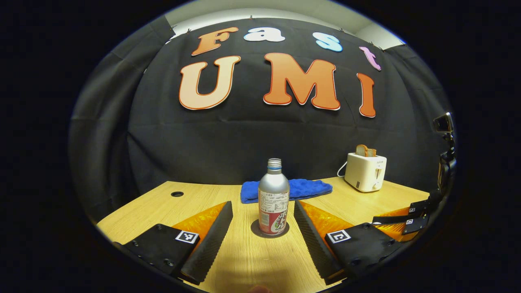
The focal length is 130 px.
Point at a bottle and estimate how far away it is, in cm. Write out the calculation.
Position in the image: (274, 184)
Edges: (258, 196), (289, 196)
Span in the image = 289 - 258 = 31 px
Real span ≈ 5.0 cm
Distance from the camera = focal length · real span / span in the image = 130 · 5.0 / 31 = 21.0 cm
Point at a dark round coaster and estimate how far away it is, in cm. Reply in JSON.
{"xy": [255, 229], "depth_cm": 23.1}
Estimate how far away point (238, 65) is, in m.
0.41
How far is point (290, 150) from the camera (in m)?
0.49
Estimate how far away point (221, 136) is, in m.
0.45
